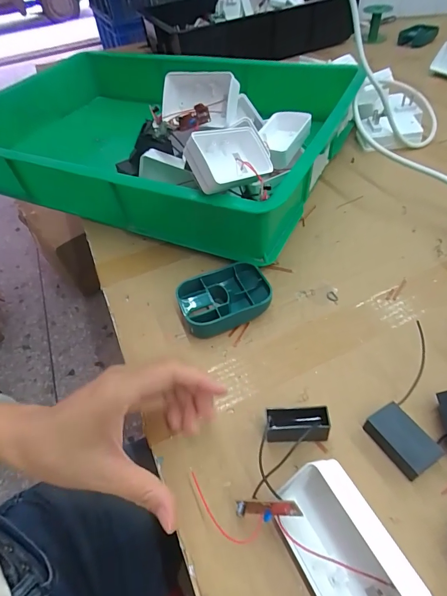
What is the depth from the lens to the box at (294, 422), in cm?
28.0
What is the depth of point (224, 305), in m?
0.359
